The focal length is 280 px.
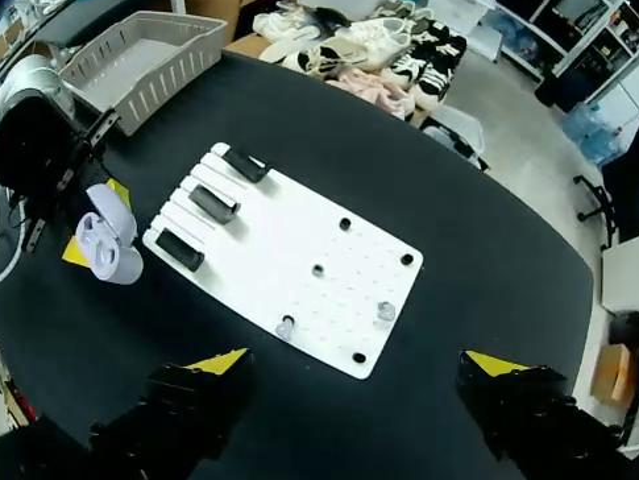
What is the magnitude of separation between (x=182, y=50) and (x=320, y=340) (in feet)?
1.453

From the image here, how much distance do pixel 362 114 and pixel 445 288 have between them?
0.275 metres

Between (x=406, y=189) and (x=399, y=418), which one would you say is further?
(x=406, y=189)

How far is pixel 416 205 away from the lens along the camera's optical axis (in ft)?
1.112

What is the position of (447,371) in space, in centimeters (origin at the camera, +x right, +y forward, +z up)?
(14.5, 27.3, -15.4)

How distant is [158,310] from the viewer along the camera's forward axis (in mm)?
267

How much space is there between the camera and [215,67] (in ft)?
1.313

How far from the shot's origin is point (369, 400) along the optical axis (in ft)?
0.845

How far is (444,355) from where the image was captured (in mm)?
279

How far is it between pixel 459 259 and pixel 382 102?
1.567ft

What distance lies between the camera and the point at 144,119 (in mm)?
346

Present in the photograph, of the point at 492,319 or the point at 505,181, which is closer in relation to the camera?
the point at 492,319

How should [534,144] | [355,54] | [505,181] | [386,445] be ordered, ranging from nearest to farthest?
[386,445]
[355,54]
[505,181]
[534,144]

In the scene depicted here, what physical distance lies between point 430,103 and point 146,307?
83.1cm

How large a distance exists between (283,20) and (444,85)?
1.970 ft

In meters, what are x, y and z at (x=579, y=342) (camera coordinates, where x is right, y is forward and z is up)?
(0.441, 0.297, -0.175)

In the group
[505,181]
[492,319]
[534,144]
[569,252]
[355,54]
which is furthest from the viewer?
[534,144]

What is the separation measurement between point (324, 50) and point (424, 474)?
2.989 ft

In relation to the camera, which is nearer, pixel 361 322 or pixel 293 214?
pixel 361 322

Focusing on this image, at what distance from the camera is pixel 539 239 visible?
34.8cm

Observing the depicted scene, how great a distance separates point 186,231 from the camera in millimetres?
293

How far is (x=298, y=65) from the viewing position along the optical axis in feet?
2.226

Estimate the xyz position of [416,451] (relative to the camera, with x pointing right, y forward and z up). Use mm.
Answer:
(104, 238, -246)
